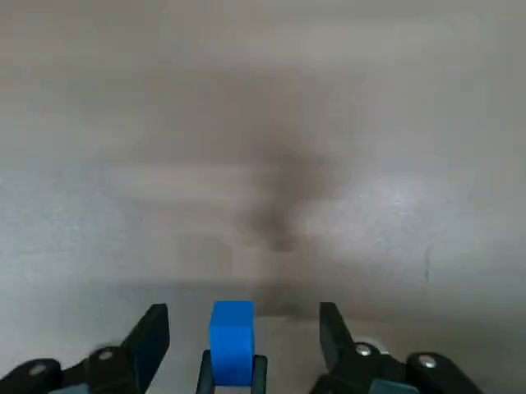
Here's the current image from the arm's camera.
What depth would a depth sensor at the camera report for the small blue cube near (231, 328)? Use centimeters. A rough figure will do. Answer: 13 centimetres, roughly.
